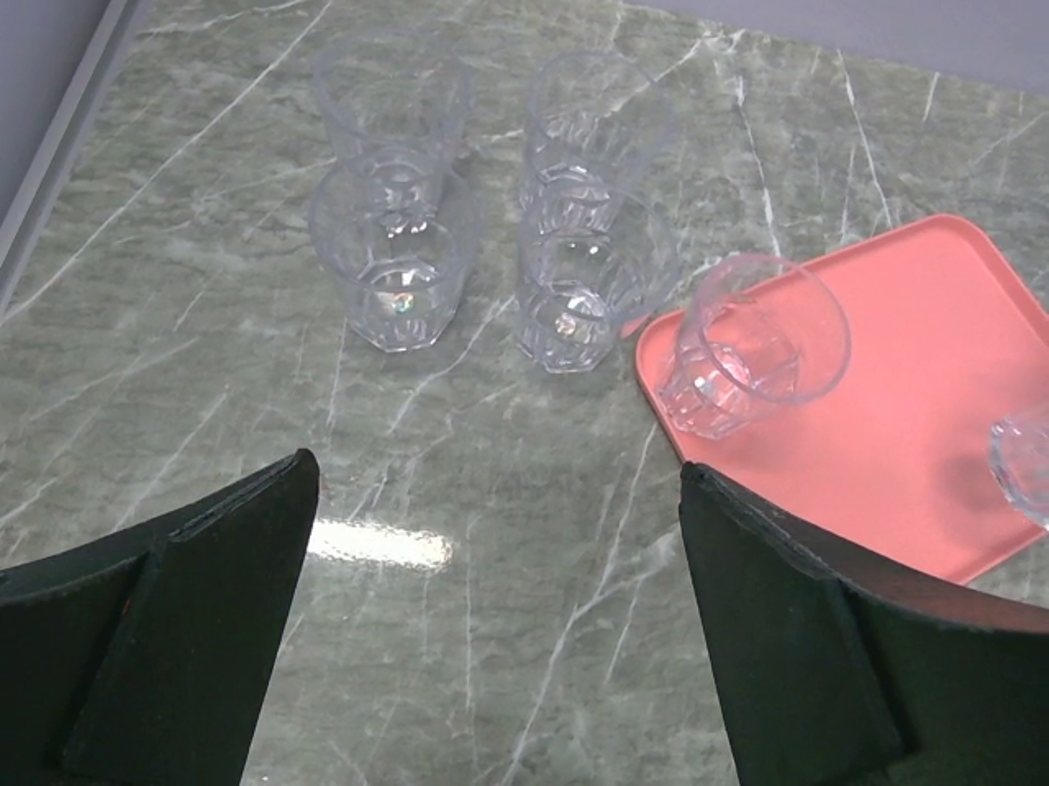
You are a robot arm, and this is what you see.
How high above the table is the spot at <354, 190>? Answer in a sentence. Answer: Its height is 3.0 centimetres.
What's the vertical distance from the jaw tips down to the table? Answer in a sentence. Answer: The drop is 21.3 centimetres.
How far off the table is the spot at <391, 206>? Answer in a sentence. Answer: Its height is 1.8 centimetres.
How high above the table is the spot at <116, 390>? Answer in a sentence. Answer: Its height is 0.0 centimetres.
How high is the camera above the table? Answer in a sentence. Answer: It's 35.8 centimetres up.
